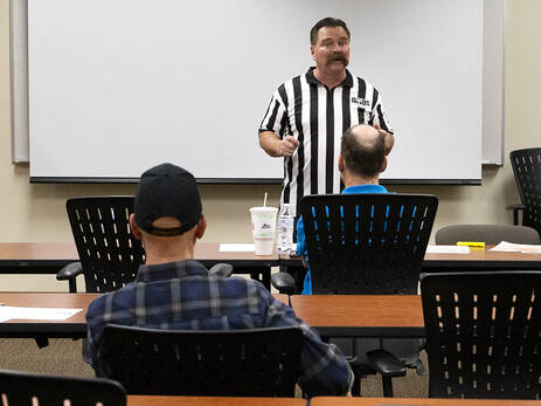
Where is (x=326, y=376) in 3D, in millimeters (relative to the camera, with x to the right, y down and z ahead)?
(126, 390, 2482)

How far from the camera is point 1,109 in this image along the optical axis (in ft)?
24.1

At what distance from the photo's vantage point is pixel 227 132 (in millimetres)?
7204

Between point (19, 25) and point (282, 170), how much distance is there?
6.50 feet

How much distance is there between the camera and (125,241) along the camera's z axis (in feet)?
14.5

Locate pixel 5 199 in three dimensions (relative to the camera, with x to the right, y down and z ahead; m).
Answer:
(-1.79, -0.02, 7.43)

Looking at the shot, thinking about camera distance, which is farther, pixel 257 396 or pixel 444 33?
pixel 444 33

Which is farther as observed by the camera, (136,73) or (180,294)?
(136,73)

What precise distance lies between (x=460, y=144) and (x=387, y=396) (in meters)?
3.55

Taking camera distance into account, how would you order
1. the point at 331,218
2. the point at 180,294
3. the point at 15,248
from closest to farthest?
1. the point at 180,294
2. the point at 331,218
3. the point at 15,248

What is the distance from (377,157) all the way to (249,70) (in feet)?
9.60

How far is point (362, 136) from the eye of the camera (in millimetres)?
4414

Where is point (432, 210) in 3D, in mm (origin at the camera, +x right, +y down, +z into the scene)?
(603, 26, 4090)

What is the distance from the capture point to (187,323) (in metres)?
2.49

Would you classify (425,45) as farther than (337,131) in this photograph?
Yes

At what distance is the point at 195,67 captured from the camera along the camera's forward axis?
7165 mm

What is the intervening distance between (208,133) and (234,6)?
2.76ft

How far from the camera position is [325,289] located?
4.23 m

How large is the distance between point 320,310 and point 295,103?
2.34 metres

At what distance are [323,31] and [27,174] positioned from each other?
2.78m

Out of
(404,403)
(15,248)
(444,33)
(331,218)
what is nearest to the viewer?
(404,403)

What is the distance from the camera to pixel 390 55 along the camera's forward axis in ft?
23.2

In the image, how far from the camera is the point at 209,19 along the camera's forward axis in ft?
23.4
